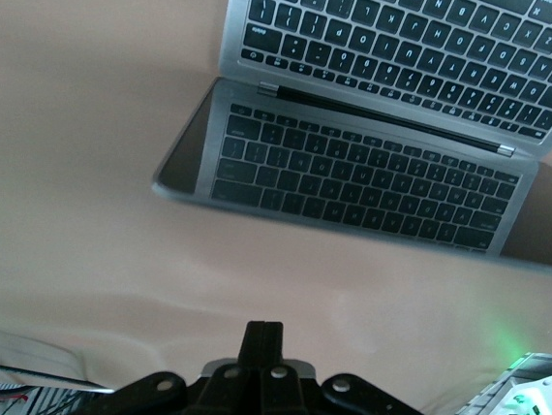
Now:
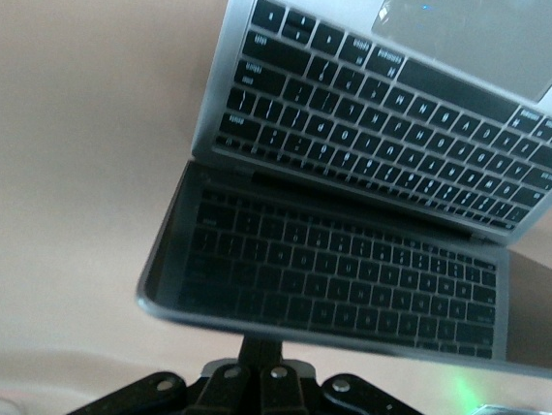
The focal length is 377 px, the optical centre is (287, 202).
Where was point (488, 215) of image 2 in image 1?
[516, 122]
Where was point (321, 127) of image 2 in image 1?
[339, 32]
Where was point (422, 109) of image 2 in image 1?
[438, 3]
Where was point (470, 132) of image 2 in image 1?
[489, 26]
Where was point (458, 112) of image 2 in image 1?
[475, 4]
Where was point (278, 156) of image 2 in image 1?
[300, 67]
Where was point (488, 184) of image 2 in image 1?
[513, 86]
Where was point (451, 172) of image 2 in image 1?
[473, 73]
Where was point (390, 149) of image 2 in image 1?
[409, 52]
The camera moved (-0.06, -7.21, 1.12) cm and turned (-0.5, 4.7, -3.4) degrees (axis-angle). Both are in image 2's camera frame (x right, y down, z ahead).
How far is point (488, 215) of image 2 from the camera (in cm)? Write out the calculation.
In image 1: (516, 122)
Lens distortion: small
Corrected for the turn = (516, 122) rotated by (0.5, -4.7, 3.4) degrees = (480, 134)
Shift in y = 134 - 215 = -81 px
Pixels from centre = 134 - 202 = -68 px
Depth = (focal length × move down - pixels from centre × move ahead) / shift = (377 × (-7.21) - (-68) × 1.12) / (-81) = (-2718.17 - (-76.16)) / (-81) = -2642.01 / (-81) = 32.6 cm
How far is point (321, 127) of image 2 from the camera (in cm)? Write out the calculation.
In image 1: (339, 32)
Lens distortion: small
Corrected for the turn = (339, 32) rotated by (0.5, -4.7, 3.4) degrees = (318, 32)
Shift in y = 32 - 127 = -95 px
Pixels from centre = 32 - 202 = -170 px
Depth = (focal length × move down - pixels from centre × move ahead) / shift = (377 × (-7.21) - (-170) × 1.12) / (-95) = (-2718.17 - (-190.4)) / (-95) = -2527.77 / (-95) = 26.6 cm
